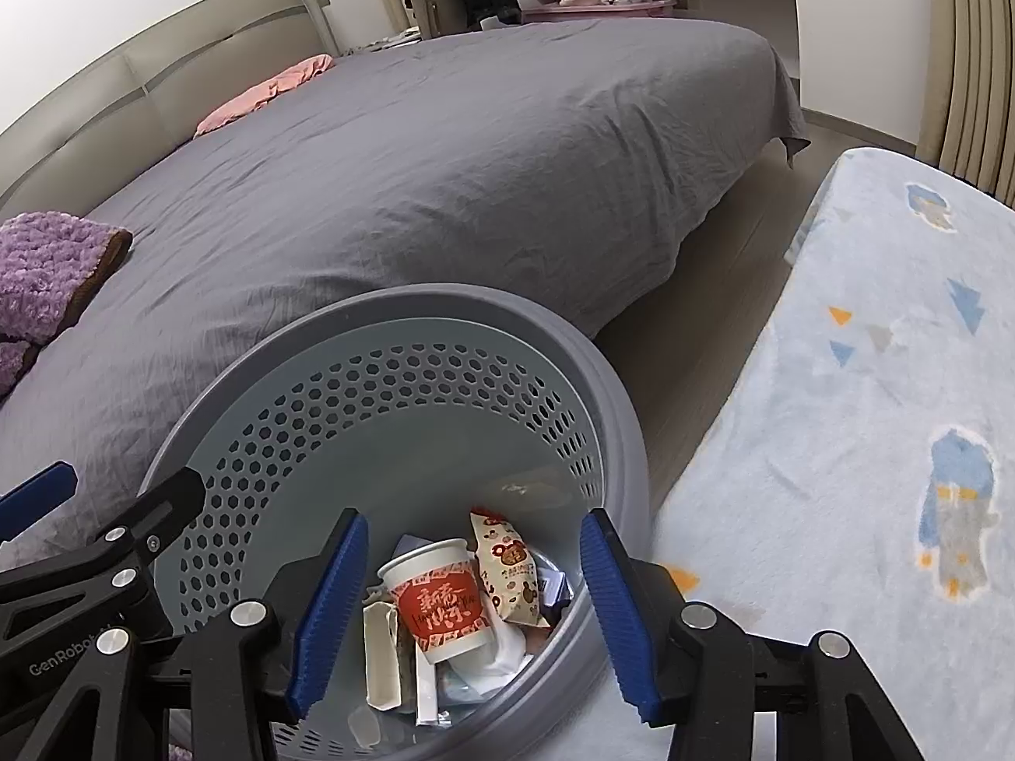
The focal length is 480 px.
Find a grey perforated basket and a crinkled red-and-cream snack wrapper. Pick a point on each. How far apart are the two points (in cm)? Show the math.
Grey perforated basket: pixel (412, 406), depth ≈ 33.0 cm
Crinkled red-and-cream snack wrapper: pixel (507, 564), depth ≈ 35.1 cm
Gap across the image ≈ 13.7 cm
Depth gap = 35.1 − 33.0 = 2.1 cm
Total distance = √(gap across the image² + depth gap²) = √(13.7² + 2.1²) = 13.9 cm
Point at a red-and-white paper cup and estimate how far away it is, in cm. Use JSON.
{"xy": [433, 582], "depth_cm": 31.9}
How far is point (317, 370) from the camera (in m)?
0.300
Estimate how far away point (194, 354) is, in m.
0.305
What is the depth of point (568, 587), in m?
0.349
